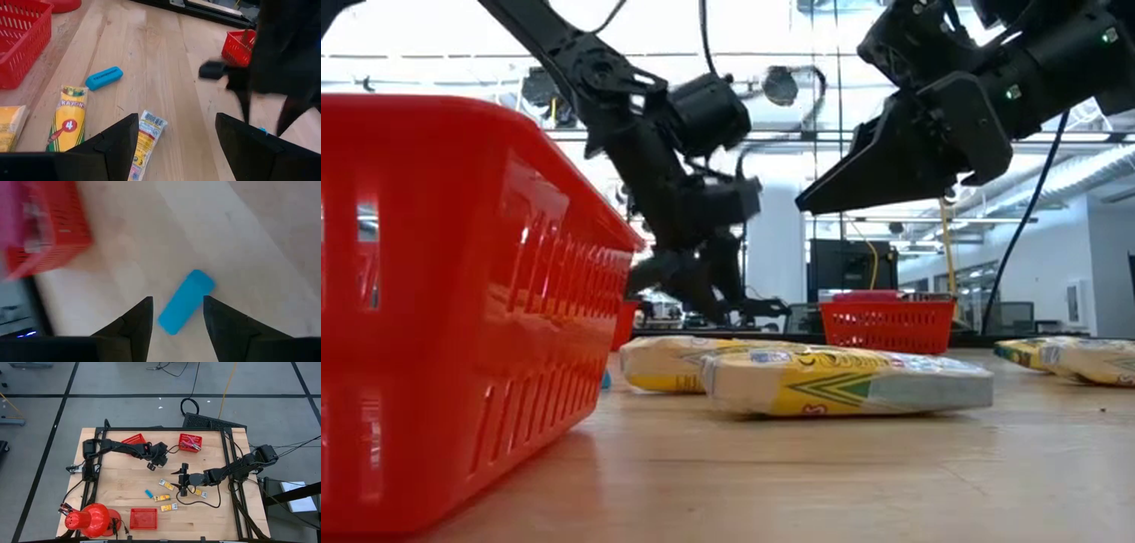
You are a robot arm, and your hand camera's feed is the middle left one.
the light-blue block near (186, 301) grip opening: 2.1 centimetres
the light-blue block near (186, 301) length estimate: 5.8 centimetres
